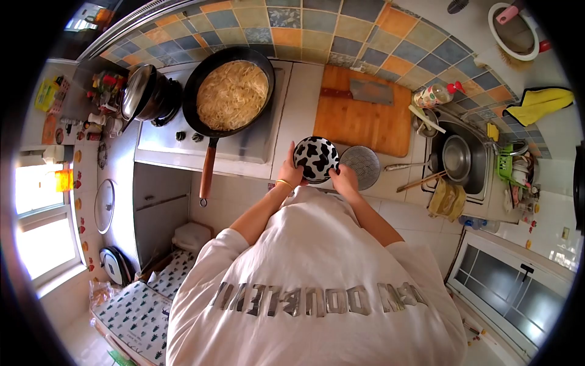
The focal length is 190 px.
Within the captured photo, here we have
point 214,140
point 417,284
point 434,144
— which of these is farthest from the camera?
point 434,144

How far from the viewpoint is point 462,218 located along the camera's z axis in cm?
160.8

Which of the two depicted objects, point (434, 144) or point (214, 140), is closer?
point (214, 140)

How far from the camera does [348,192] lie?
48.2 cm

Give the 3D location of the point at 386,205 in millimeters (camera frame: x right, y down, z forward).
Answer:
(708, 145, 1466)

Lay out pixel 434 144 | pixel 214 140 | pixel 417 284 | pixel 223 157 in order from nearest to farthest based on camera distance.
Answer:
pixel 417 284 → pixel 214 140 → pixel 223 157 → pixel 434 144

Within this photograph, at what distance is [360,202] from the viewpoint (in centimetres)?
46.2

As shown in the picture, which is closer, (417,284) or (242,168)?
(417,284)

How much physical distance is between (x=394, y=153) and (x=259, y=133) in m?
0.549

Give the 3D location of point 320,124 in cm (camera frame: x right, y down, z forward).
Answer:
(6.8, -23.1, 65.4)

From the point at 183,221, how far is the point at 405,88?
5.469 ft

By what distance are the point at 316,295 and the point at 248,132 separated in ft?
2.433

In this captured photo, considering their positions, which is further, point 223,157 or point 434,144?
point 434,144

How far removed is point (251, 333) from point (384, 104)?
0.782 m

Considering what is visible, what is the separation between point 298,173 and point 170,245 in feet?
3.739

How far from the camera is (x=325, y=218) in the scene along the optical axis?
34.0cm

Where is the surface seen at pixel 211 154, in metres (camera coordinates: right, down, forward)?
(-0.266, -0.098, 0.502)

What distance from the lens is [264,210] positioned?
0.426 metres

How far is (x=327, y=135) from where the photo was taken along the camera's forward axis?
0.658 metres

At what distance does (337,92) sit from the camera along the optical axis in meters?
0.614

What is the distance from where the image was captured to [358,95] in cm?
62.5

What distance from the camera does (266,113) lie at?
2.290ft

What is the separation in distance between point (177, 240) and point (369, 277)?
1328 millimetres
